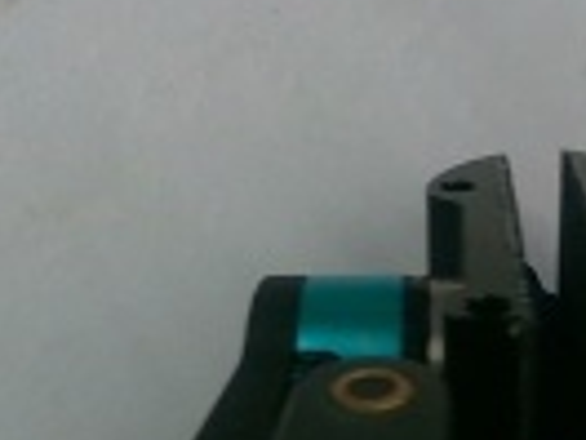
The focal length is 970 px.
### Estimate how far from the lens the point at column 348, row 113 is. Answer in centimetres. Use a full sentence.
The depth of the point at column 348, row 113 is 12.7 cm.

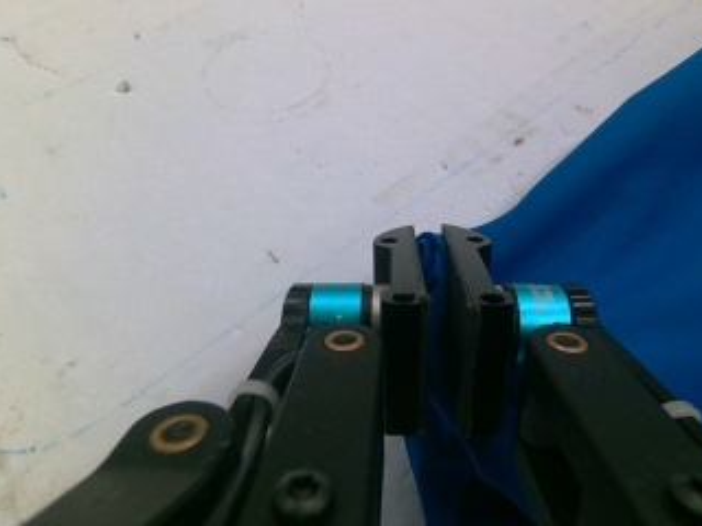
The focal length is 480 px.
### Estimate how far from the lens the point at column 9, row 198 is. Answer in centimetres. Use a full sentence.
The depth of the point at column 9, row 198 is 16.4 cm.

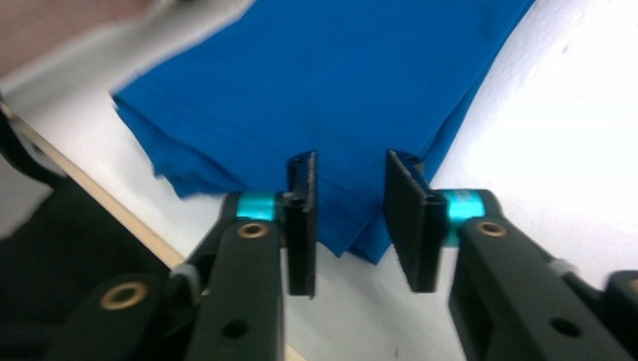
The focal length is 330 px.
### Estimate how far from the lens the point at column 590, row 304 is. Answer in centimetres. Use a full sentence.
The depth of the point at column 590, row 304 is 5.9 cm.

